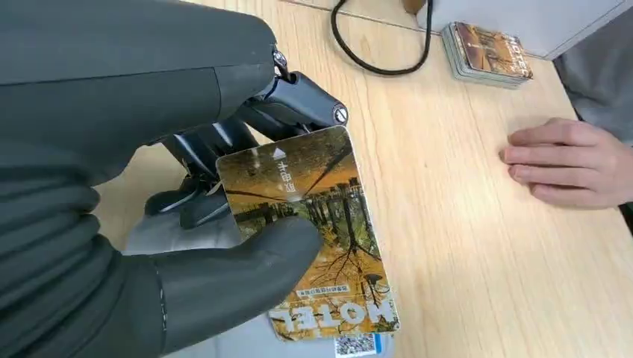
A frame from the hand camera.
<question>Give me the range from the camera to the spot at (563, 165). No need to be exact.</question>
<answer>About 10 inches.</answer>
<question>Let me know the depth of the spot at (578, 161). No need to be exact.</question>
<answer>The spot at (578, 161) sits about 10 inches away.</answer>
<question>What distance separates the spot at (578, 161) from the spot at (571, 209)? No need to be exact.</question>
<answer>~2 inches</answer>
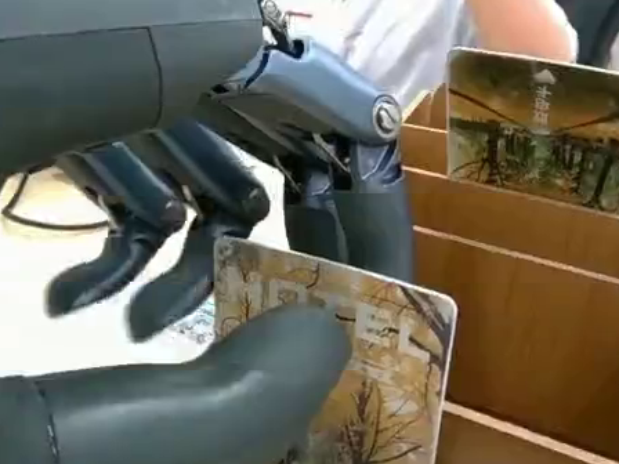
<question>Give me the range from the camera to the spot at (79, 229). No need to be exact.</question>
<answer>About 15 inches.</answer>
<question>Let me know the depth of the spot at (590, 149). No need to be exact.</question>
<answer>The spot at (590, 149) sits about 6 inches away.</answer>
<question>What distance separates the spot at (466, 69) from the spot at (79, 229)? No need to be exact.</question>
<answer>~12 inches</answer>
